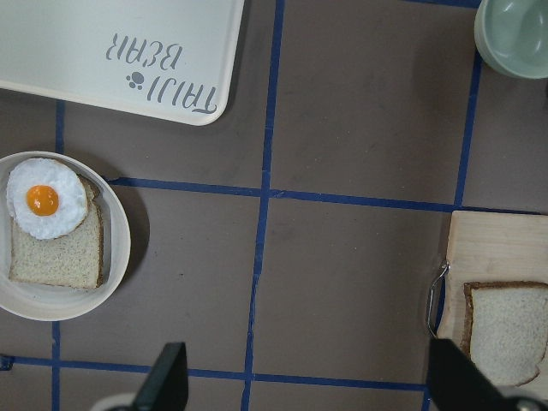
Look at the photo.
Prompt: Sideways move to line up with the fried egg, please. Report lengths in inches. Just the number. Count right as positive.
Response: -10.7

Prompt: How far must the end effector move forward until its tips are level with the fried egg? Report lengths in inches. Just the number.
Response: 11.5

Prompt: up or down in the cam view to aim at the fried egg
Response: up

